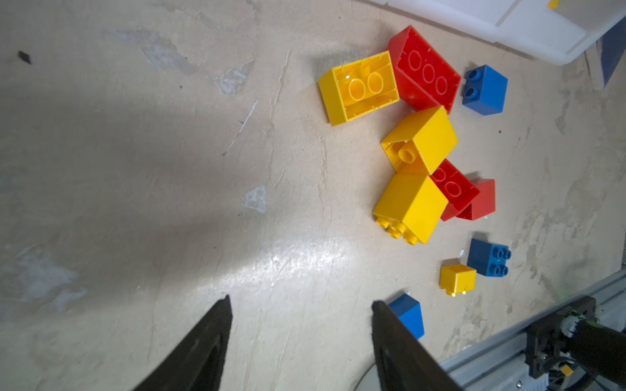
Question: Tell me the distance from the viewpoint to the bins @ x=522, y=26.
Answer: About 17.5cm.

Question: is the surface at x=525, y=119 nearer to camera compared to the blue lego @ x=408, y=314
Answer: no

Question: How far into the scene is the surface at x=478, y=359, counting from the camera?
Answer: That's 25.9cm.

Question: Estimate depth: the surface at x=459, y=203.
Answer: Roughly 18.8cm from the viewpoint.

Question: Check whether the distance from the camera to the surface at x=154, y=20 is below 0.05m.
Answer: no

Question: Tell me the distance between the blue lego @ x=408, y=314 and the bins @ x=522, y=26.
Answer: Straight line: 23.9cm.

